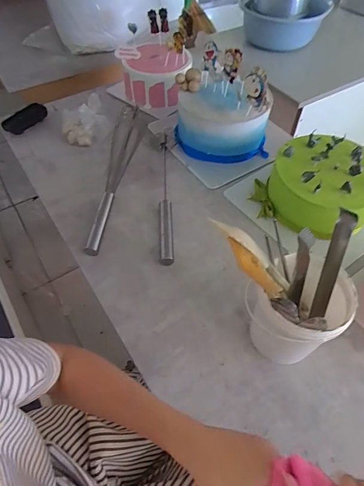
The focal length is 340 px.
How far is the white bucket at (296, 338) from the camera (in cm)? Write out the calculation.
Endpoints: (249, 331), (355, 285)
Physical size ≈ 15.6 cm
Apparent size = √((355 - 249)² + (331 - 285)²) = 116 px
Depth = focal length · physical size / apparent size = 340 · 15.6 / 116 = 45.7 cm
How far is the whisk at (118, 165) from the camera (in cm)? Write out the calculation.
Endpoints: (138, 108), (83, 250)
Physical size ≈ 31.4 cm
Apparent size = √((138 - 83)² + (250 - 108)²) = 152 px
Depth = focal length · physical size / apparent size = 340 · 31.4 / 152 = 70.2 cm
